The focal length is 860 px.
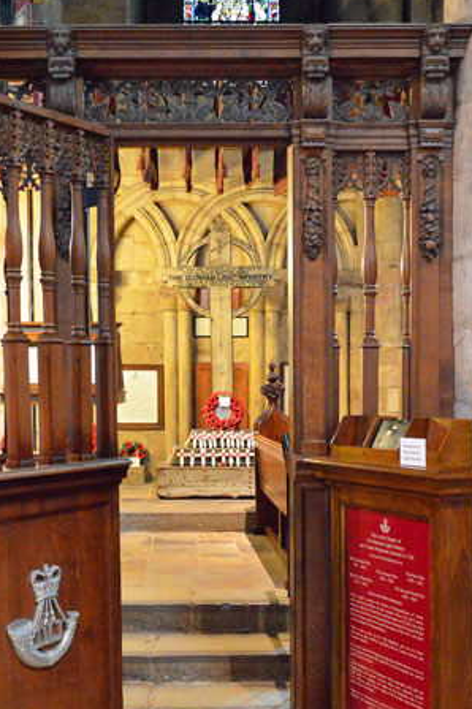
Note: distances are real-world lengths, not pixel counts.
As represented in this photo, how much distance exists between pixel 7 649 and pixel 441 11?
347 inches

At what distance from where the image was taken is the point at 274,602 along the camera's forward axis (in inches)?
173

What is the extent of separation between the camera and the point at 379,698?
310 cm

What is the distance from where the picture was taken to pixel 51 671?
3.02m

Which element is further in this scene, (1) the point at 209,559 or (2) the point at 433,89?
(1) the point at 209,559

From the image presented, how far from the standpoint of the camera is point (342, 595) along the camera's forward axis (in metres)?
3.31

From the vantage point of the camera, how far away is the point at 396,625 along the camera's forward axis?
3045 mm

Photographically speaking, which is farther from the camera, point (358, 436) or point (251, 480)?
point (251, 480)

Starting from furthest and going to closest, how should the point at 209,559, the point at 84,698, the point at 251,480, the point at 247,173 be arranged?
1. the point at 247,173
2. the point at 251,480
3. the point at 209,559
4. the point at 84,698

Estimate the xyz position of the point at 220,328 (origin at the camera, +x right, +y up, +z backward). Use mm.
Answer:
(-169, 284, -9567)

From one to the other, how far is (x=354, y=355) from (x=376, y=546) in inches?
258

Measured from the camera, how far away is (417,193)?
11.7ft

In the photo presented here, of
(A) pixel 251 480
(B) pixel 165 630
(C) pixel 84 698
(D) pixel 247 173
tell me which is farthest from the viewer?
(D) pixel 247 173

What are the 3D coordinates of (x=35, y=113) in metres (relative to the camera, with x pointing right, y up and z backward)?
(-0.70, 0.85, -3.06)

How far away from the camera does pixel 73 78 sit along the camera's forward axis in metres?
3.46

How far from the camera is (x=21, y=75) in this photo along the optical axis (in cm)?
353

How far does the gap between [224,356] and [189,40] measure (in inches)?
248

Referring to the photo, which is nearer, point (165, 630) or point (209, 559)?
point (165, 630)

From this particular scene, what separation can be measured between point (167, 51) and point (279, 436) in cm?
334

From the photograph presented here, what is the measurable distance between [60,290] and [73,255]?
23 cm

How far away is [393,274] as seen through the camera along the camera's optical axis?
9.28 m

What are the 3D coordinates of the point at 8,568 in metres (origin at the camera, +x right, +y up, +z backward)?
(-0.78, -0.74, -2.90)

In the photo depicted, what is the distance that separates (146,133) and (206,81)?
0.33 m
